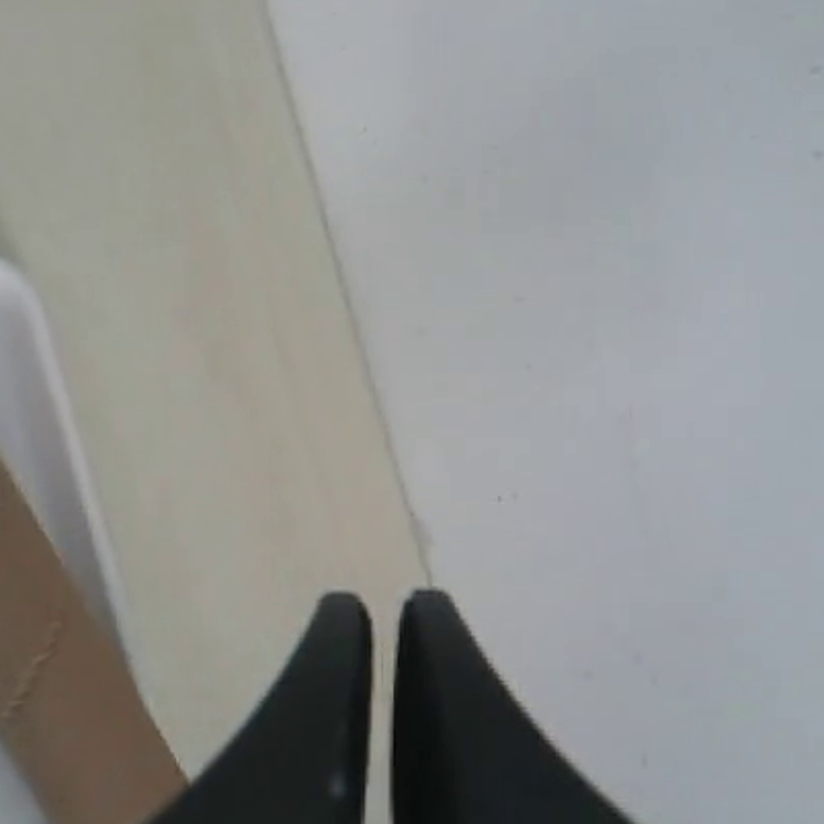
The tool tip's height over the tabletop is 314 millimetres.
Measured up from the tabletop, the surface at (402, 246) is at 54 millimetres.
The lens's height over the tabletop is 403 millimetres.
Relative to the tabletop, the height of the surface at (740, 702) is 171 millimetres.
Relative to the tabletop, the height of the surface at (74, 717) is 42 millimetres.
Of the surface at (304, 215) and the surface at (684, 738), the surface at (684, 738) is higher.
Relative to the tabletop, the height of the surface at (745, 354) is 221 millimetres.
